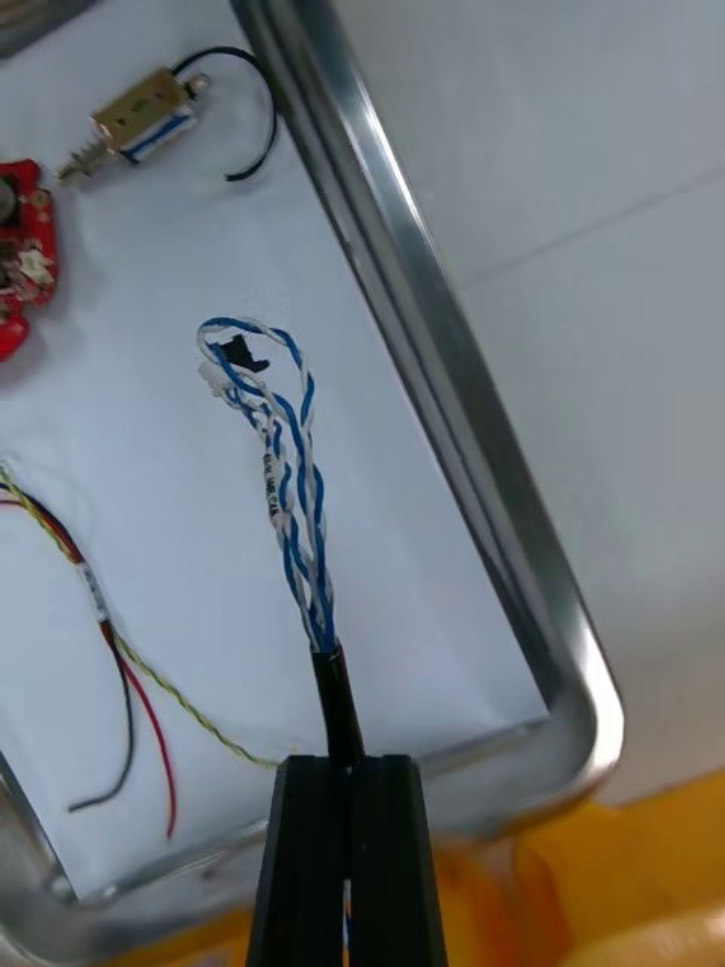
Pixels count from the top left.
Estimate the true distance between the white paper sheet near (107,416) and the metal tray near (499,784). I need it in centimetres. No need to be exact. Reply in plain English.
The direct distance between the white paper sheet near (107,416) and the metal tray near (499,784) works out to 20 centimeters.
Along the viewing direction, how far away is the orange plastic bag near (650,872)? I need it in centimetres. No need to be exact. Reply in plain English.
The orange plastic bag near (650,872) sits 20 centimeters from the camera.
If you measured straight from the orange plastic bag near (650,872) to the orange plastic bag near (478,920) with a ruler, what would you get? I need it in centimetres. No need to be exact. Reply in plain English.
A string stretched from the orange plastic bag near (650,872) to the orange plastic bag near (478,920) would measure 6 centimeters.
